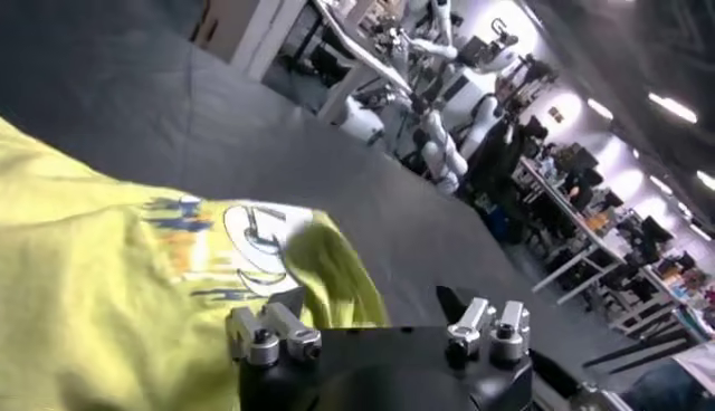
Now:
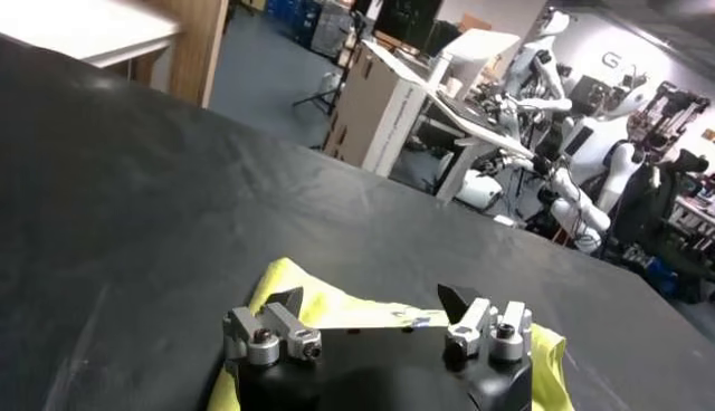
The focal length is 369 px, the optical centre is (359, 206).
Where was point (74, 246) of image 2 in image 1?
out of view
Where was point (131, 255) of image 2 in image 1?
out of view
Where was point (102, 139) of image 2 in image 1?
out of view
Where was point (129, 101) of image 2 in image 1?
out of view
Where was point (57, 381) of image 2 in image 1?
out of view
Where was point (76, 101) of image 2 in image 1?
out of view
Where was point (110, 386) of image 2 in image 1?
out of view
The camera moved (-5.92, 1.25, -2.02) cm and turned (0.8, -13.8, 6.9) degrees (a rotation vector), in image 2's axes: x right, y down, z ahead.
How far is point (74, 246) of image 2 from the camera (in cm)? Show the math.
In image 1: out of view, so can't triangulate
Estimated depth ≈ 29.4 cm
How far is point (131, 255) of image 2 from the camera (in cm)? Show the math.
In image 1: out of view, so can't triangulate
Estimated depth ≈ 30.8 cm
